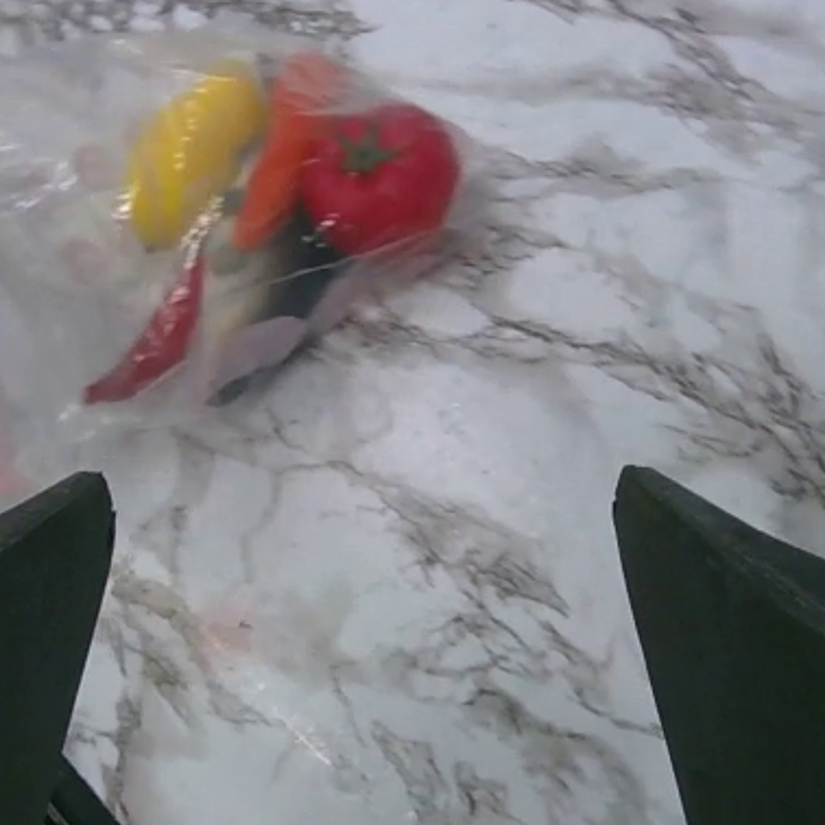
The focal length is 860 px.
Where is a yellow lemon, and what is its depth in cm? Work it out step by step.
Location: (190, 147)
Edge pixels: (153, 118), (227, 186)
Size in the image = sqrt((227 - 153)^2 + (186 - 118)^2) = 100 px
Actual size: about 4.6 cm
Depth = focal length * actual size / size in the image = 860 * 4.6 / 100 = 39.6 cm
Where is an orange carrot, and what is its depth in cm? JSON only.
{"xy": [280, 158], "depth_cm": 41.0}
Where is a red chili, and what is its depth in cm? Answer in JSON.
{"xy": [151, 343], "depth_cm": 38.1}
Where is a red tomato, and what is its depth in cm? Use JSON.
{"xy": [378, 175], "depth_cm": 40.6}
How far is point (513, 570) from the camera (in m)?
0.389
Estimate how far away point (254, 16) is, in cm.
56.2
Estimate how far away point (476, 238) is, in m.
0.455
